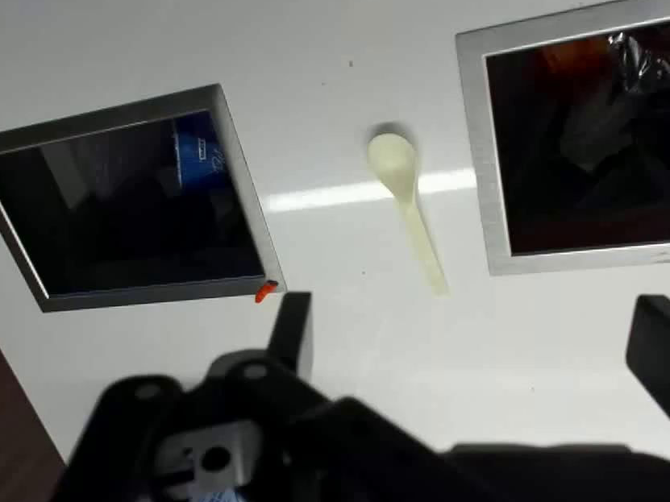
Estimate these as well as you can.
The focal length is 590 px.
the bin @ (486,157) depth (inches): 16.9
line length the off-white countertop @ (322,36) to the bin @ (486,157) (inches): 5.8
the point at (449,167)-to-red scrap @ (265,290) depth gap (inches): 3.7
